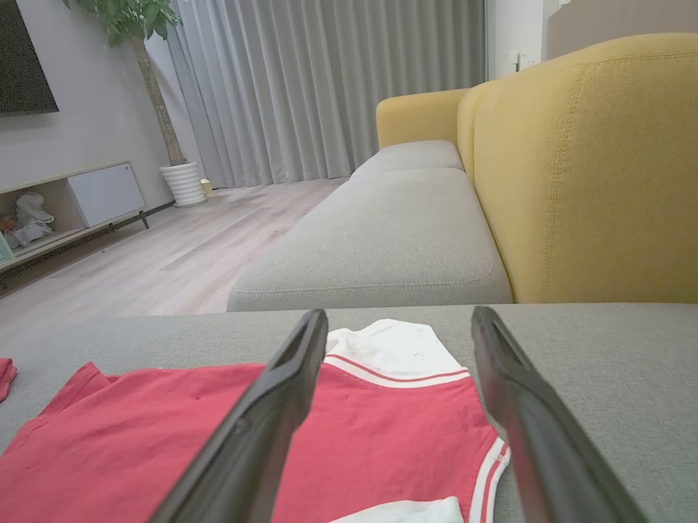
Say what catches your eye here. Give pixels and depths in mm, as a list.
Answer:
- yellow backrest [620,167]: 436 mm

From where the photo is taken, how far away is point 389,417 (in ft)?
0.960

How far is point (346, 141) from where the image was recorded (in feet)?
12.676

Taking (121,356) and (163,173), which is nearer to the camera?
(121,356)

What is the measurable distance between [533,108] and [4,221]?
285.3 centimetres

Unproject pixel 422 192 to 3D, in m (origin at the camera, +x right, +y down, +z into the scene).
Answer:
(0.233, -0.216, 1.129)

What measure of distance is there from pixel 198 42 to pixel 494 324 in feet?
14.807

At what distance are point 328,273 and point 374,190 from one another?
59.3cm

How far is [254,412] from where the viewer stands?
7.5cm

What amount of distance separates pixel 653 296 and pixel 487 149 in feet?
2.184

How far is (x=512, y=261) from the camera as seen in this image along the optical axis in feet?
2.151

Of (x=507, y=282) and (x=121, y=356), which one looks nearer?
(x=121, y=356)

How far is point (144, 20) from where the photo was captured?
3.176m

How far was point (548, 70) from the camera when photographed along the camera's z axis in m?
0.559

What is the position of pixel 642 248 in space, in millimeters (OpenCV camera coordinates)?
(417, -21, 461)

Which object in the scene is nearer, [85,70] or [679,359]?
[679,359]

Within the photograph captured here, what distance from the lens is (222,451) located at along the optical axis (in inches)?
2.57

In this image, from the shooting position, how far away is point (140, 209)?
2.888m
